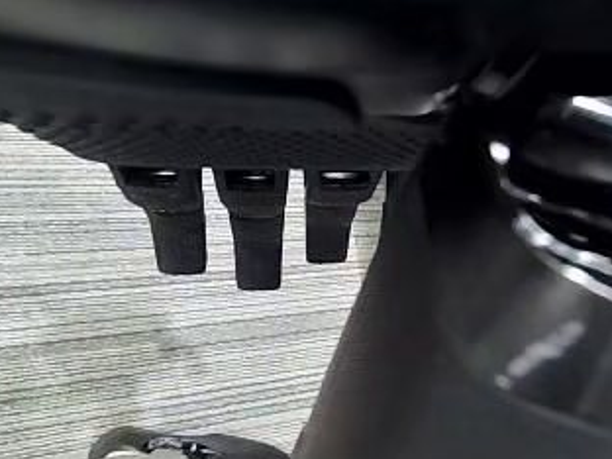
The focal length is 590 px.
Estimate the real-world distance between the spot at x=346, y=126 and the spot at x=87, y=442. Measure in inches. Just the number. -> 21.9
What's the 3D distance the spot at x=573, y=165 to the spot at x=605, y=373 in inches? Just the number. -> 0.9
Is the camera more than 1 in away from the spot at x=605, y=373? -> yep
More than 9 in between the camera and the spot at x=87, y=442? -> yep
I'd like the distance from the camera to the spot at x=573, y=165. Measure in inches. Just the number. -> 2.7
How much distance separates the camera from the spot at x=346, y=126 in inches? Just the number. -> 3.0
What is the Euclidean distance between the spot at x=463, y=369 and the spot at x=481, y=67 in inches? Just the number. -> 1.3
